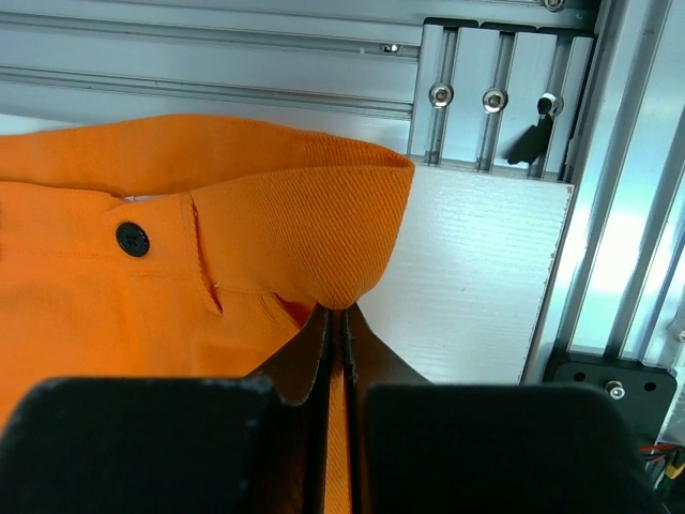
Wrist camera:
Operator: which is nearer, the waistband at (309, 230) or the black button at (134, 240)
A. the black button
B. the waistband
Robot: B
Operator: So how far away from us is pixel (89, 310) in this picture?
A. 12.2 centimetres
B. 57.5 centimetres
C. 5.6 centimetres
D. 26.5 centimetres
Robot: D
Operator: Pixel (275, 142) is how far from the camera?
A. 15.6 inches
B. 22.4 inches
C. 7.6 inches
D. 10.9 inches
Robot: C
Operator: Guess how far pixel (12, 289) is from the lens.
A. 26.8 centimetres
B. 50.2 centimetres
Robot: A
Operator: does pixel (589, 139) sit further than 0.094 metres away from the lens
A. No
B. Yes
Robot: B
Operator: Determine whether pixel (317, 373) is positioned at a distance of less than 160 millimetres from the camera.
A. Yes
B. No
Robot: A
